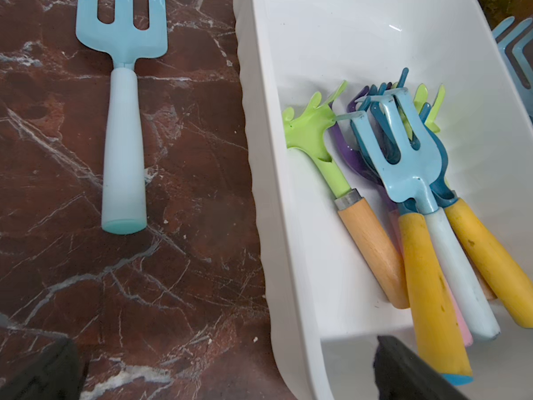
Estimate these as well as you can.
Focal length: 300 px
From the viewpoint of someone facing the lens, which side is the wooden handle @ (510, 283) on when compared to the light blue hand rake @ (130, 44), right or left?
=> Left
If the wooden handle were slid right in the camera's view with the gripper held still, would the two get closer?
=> No
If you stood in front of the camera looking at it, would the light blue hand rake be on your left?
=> No
